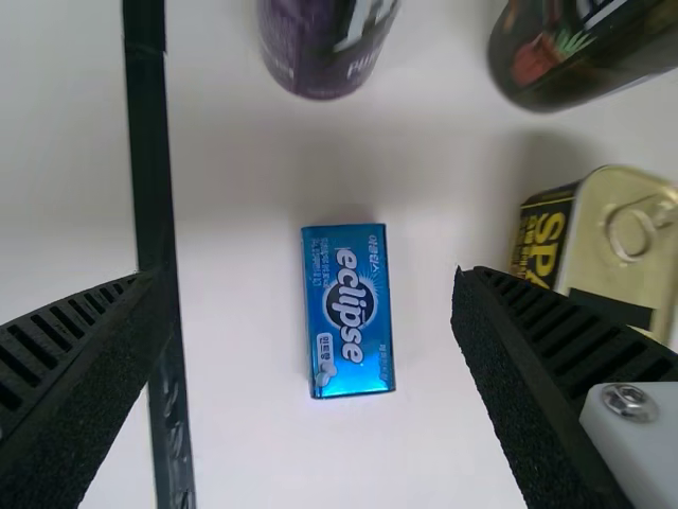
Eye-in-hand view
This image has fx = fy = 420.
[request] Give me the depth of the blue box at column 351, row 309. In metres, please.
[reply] 0.184 metres or so.
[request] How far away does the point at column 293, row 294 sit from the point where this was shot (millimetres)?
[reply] Approximately 201 millimetres.
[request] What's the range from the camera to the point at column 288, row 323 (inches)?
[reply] Roughly 7.9 inches.
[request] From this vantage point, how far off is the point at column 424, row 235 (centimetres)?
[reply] 21.0 centimetres or so.
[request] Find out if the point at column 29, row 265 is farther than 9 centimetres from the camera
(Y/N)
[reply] Y
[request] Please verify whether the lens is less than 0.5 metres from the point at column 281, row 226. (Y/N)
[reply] Y
